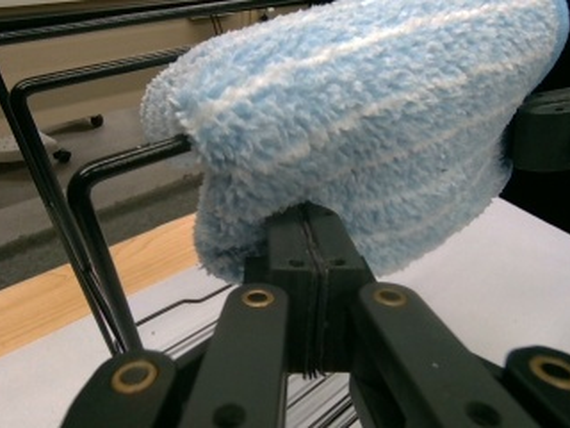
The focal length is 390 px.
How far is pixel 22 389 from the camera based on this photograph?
0.289 metres

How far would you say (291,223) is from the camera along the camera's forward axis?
9.6 cm

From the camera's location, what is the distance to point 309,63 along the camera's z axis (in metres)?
0.093

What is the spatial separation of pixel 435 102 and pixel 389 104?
1.6cm

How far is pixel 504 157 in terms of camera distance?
0.519ft

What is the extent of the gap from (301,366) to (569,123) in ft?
0.417

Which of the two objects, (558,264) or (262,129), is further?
(558,264)

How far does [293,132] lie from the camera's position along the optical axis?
91 mm

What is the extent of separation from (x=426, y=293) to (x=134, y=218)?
1.200 metres

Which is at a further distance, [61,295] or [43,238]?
[43,238]

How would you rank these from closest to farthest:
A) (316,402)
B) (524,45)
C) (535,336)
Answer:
(524,45), (316,402), (535,336)

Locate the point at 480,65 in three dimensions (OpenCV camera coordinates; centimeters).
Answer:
(5.5, -4.2, 11.3)

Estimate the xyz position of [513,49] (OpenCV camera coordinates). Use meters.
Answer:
(0.068, -0.049, 0.120)

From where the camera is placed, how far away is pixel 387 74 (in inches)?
3.83

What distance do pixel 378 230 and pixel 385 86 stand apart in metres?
0.044

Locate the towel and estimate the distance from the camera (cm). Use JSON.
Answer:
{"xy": [362, 125], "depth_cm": 9.7}

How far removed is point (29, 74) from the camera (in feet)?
3.612

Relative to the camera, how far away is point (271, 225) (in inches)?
3.74
